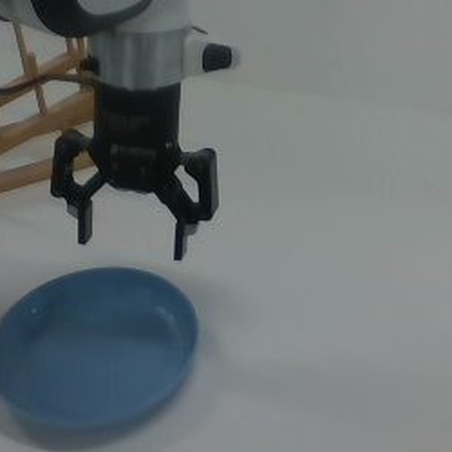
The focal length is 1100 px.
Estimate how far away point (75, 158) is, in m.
0.970
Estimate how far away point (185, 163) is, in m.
0.948
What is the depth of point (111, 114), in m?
0.916
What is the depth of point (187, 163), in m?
0.947
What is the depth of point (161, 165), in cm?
94.7
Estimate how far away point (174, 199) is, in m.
0.950
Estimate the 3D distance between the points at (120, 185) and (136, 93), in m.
0.091
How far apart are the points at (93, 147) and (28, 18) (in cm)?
17.6
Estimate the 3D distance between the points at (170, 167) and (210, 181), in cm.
3.7
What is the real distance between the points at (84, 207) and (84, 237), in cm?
3.0
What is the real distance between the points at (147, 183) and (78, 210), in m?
0.076
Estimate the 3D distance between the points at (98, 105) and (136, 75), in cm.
5.4
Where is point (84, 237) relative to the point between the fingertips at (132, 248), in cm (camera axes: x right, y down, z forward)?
-4.4, -1.0, -0.1
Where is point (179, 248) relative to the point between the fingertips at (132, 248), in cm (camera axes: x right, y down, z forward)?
4.2, -0.3, -2.6
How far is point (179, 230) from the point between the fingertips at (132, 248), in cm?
5.7
